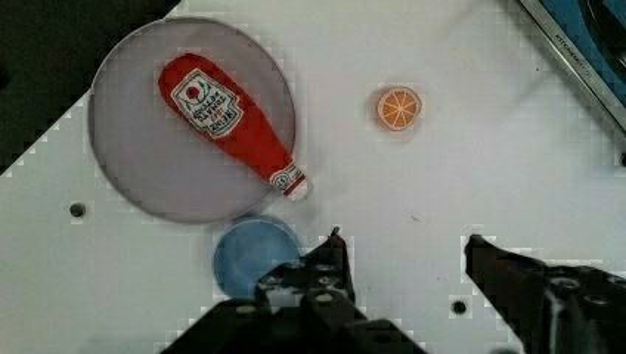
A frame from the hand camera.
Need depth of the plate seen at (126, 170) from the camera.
52.0 centimeters
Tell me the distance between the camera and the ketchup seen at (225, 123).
49.2 centimeters
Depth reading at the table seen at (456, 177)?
56.3 centimeters
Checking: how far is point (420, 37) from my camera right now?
56.7 centimeters
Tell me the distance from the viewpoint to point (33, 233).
55.4 centimeters
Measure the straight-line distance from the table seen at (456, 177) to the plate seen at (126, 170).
39.2 centimeters
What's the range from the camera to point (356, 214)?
56.2 centimeters
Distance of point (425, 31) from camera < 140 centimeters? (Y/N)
Y
